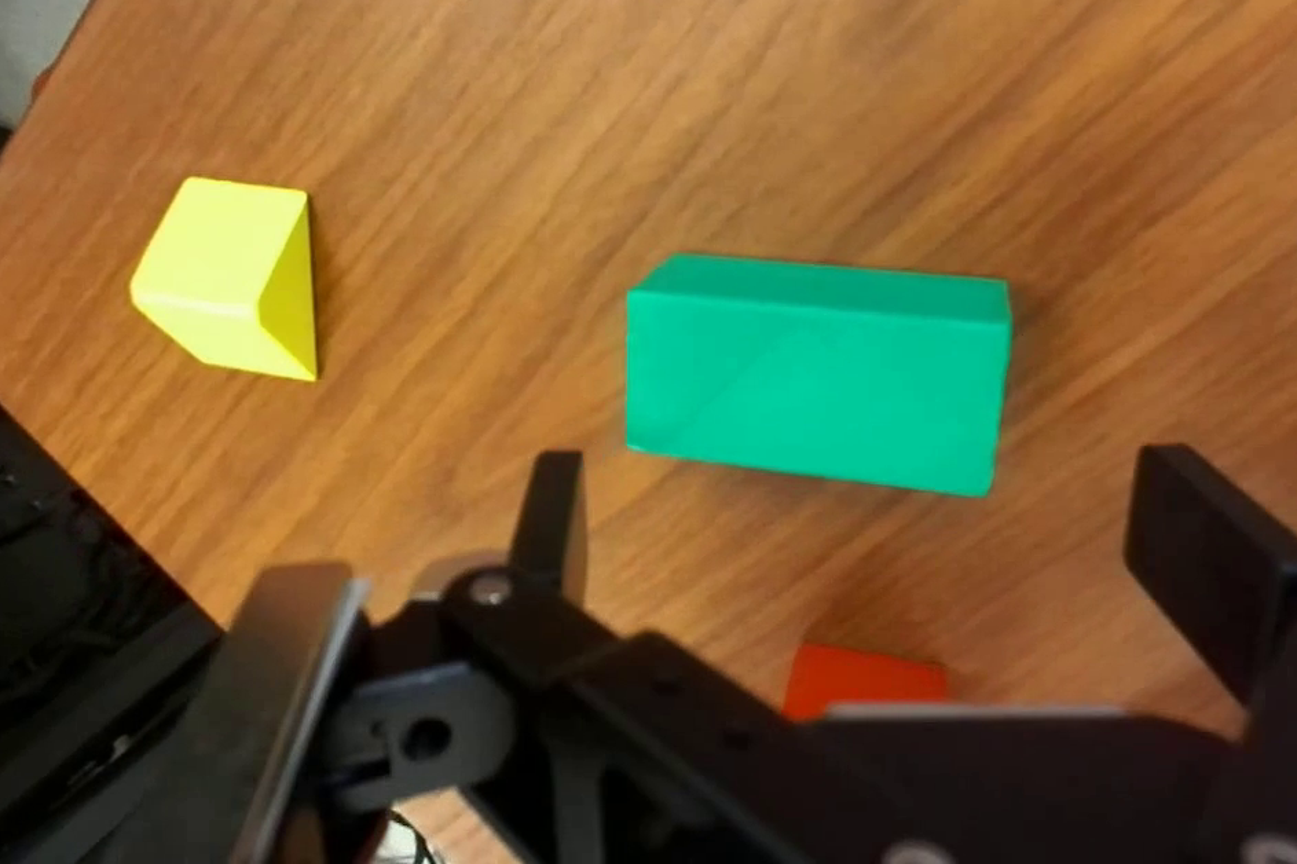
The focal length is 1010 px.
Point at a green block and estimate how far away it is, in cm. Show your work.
Location: (812, 370)
Edges: (628, 358), (1002, 389)
Size in pixels = √((1002 − 628)² + (389 − 358)²) = 375 px
Actual size ≈ 6.4 cm
Depth = focal length × actual size / size in pixels = 1010 × 6.4 / 375 = 17.2 cm
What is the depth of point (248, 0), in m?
0.21
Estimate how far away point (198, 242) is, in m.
0.21
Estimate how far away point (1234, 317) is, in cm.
17.8
